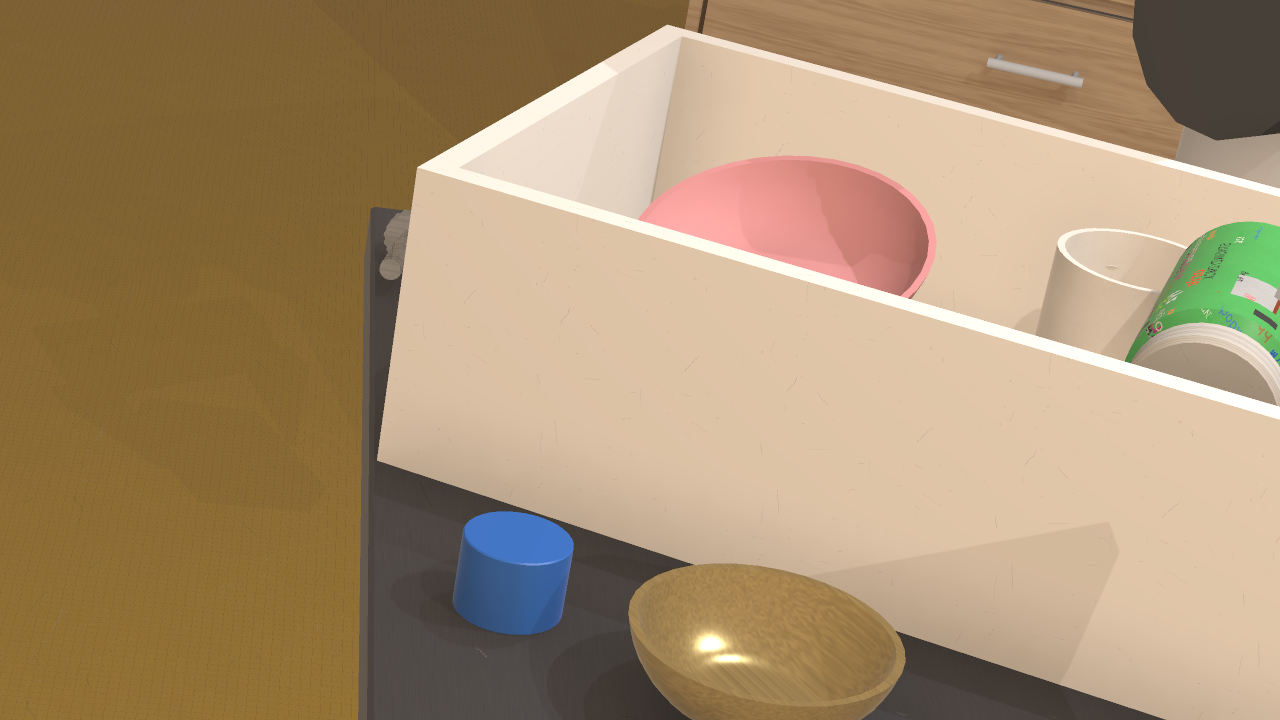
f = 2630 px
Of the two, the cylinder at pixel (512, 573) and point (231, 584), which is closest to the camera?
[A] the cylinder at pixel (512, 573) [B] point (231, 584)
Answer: [A] the cylinder at pixel (512, 573)
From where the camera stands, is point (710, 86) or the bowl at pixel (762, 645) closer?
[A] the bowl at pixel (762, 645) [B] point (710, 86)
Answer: [A] the bowl at pixel (762, 645)
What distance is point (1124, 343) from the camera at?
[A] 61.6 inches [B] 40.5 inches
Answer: [B] 40.5 inches
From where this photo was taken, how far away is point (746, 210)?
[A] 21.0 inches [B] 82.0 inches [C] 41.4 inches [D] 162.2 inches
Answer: [C] 41.4 inches
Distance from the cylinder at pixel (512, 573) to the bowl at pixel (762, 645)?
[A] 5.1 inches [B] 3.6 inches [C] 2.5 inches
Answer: [B] 3.6 inches
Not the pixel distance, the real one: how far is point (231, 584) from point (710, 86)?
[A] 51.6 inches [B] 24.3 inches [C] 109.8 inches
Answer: [A] 51.6 inches
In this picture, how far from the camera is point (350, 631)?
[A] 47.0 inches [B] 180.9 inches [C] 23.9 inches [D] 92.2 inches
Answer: [D] 92.2 inches
